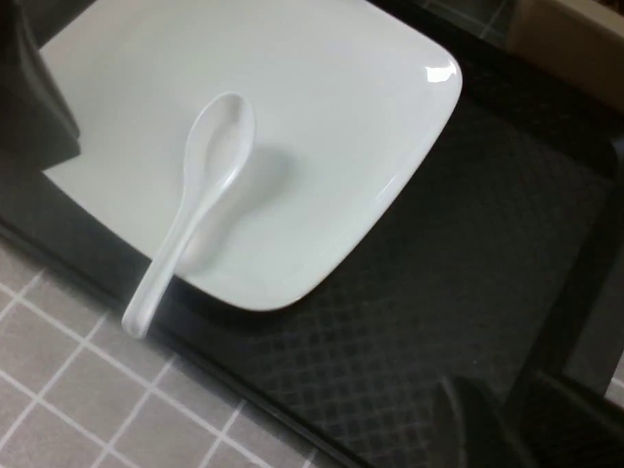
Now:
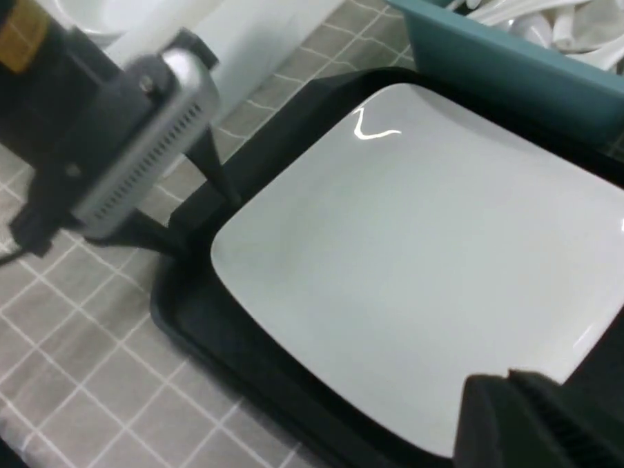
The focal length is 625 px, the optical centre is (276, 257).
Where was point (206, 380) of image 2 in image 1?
[0, 251]
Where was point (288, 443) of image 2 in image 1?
[97, 310]
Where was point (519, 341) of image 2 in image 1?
[330, 195]
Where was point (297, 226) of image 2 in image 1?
[101, 78]
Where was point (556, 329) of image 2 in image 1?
[364, 181]
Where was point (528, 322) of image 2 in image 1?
[339, 176]
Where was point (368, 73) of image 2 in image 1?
out of view
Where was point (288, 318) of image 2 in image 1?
[93, 180]
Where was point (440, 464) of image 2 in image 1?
[256, 318]
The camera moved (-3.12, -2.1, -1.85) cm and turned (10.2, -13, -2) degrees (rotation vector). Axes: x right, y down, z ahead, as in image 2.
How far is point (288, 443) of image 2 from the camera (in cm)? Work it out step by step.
In image 1: (97, 310)
Lens distortion: small
Corrected for the turn = (97, 310) rotated by (-10.2, 13, 2) degrees = (237, 417)
Disparity in x = 237 - 288 = -51 px
Pixels from centre = 237 - 276 = -39 px
Depth = (focal length * move right - pixels from centre * move ahead) / disparity = (625 * (-3.12) - (-39) * (-1.85)) / (-51) = (-1950 - 72.15) / (-51) = -2022.15 / (-51) = 39.6 cm
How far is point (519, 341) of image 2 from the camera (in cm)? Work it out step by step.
In image 1: (330, 195)
Lens distortion: small
Corrected for the turn = (330, 195) rotated by (-10.2, 13, 2) degrees = (479, 311)
Disparity in x = 479 - 519 = -40 px
Pixels from centre = 479 - 276 = 203 px
Depth = (focal length * move right - pixels from centre * move ahead) / disparity = (625 * (-3.12) - 203 * (-1.85)) / (-40) = (-1950 - (-375.55)) / (-40) = -1574.45 / (-40) = 39.4 cm
